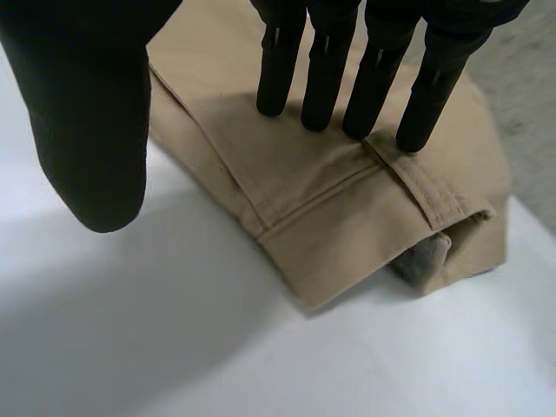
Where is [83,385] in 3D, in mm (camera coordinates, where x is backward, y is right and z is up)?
(-107, -60, -57)

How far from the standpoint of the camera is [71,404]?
103mm

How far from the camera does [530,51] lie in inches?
20.79

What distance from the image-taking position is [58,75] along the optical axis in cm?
5.7

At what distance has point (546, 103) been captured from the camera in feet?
1.73

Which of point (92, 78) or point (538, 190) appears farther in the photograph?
point (538, 190)

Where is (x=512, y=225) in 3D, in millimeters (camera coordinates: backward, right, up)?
(-470, 330, -27)

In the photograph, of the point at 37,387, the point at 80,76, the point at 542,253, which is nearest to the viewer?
the point at 80,76

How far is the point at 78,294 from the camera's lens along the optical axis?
122 millimetres

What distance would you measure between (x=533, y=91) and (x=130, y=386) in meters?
0.67

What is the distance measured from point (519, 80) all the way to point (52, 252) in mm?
669

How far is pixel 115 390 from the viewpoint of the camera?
109 millimetres

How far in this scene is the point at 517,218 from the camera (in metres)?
0.50

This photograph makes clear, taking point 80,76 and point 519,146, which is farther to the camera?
point 519,146

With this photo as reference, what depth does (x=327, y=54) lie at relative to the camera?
0.14m

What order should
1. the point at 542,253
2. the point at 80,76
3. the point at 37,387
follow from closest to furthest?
the point at 80,76 < the point at 37,387 < the point at 542,253

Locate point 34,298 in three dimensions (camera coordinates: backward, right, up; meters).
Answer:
(-0.115, -0.082, -0.032)

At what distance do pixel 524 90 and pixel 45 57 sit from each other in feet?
2.21

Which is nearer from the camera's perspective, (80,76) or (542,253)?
(80,76)

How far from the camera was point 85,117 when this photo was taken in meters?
0.06

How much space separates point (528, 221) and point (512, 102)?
0.20 m
